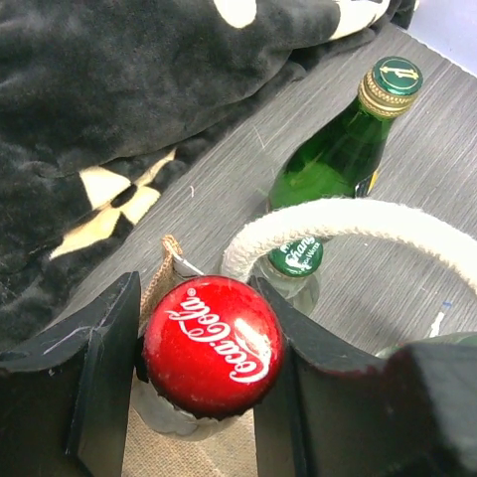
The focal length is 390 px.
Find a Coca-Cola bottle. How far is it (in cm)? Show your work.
Position in the image: (213, 343)
Edge pixels: (143, 338), (273, 381)
Span in the image = √((273 − 143)² + (381 − 338)²) = 137 px
Real span ≈ 3.0 cm
Depth = focal length × real span / span in the image = 390 × 3.0 / 137 = 8.5 cm
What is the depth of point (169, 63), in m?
0.288
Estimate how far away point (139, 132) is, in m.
0.298
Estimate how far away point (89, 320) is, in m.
0.098
